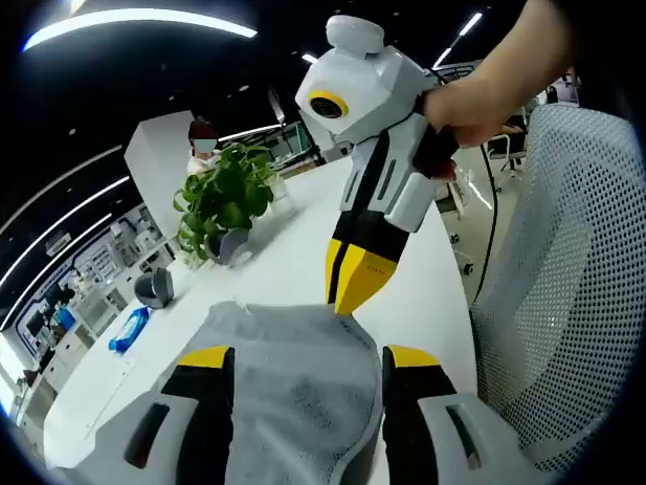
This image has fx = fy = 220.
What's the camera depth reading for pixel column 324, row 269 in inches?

14.3 inches

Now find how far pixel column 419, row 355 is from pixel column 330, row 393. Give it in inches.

4.8 inches

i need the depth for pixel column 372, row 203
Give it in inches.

5.2 inches

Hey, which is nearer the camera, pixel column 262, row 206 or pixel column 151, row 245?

Pixel column 262, row 206

